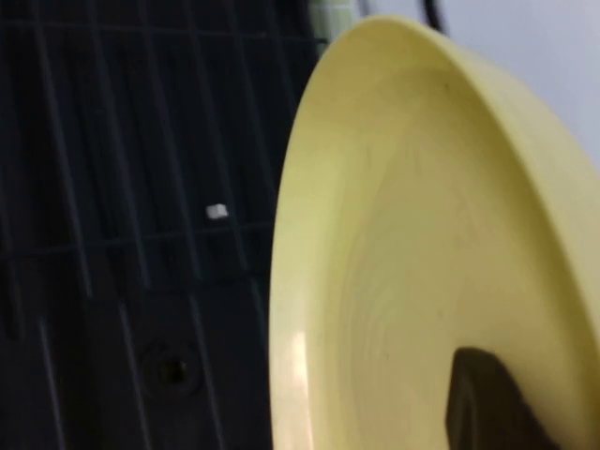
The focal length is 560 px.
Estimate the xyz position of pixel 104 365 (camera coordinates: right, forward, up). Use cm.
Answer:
(-10.9, 32.9, -7.8)

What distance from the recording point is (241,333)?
0.374 m

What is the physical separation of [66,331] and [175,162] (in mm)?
119

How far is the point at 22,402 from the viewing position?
11.97 inches

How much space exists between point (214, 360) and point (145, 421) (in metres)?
0.054

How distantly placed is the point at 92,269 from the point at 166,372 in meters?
0.077

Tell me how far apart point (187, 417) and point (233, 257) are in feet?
0.339

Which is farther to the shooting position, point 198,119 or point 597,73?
point 198,119

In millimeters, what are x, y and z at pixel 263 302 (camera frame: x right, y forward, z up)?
(-19, 379, -48)

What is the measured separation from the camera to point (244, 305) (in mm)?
375

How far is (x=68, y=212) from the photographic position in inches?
12.66

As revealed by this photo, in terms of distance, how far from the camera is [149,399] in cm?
33.9

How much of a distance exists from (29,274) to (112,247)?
0.046 m

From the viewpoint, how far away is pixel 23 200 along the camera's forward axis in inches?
12.28

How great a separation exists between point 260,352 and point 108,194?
0.143m

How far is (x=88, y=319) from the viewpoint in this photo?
0.328 m

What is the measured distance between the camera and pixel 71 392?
0.317 metres

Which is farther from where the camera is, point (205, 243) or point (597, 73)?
point (205, 243)

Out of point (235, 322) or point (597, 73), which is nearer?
point (597, 73)

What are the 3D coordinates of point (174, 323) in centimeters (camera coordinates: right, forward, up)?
(-7.3, 35.3, -5.8)

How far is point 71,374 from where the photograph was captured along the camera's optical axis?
1.047ft
